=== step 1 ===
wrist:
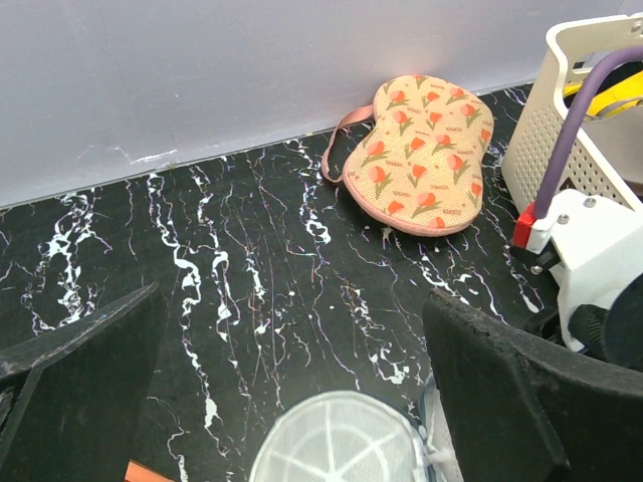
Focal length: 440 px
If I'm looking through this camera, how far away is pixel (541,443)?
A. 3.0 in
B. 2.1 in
A. 3.0 in
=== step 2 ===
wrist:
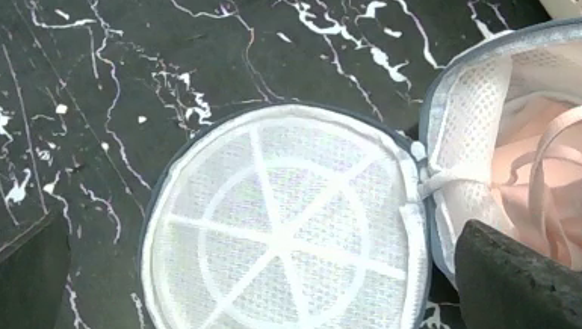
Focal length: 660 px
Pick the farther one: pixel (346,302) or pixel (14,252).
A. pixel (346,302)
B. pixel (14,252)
A. pixel (346,302)
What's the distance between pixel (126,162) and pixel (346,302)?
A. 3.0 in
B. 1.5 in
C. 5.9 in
C. 5.9 in
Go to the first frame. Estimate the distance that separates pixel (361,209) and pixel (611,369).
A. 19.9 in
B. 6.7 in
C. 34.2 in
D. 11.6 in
A. 19.9 in
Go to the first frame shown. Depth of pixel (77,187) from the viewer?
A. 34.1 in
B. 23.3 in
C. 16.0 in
B. 23.3 in
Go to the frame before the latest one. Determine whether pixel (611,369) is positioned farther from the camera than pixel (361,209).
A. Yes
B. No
B. No
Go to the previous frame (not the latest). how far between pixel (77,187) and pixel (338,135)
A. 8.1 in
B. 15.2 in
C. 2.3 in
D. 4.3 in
B. 15.2 in
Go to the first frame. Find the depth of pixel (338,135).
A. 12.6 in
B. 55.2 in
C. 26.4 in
C. 26.4 in
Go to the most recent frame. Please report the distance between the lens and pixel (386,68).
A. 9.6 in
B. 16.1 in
B. 16.1 in
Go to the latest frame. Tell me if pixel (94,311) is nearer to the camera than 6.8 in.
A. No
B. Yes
A. No
